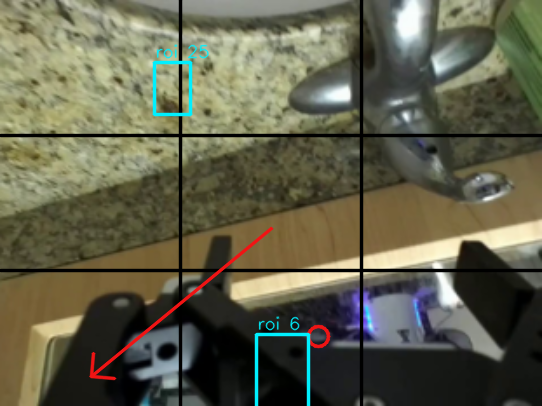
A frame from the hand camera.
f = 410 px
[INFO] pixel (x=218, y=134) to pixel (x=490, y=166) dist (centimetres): 22.4
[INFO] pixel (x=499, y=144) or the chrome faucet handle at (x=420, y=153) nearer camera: chrome faucet handle at (x=420, y=153)
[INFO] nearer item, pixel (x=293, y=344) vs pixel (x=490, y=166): pixel (x=293, y=344)
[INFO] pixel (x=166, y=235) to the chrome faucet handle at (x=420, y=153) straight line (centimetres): 23.3
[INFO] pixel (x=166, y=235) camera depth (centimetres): 38.3
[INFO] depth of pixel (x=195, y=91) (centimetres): 32.5
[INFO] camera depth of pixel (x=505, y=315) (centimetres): 12.9
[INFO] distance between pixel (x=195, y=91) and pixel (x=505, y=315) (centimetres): 26.6
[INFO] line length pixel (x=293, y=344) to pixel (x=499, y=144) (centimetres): 29.6
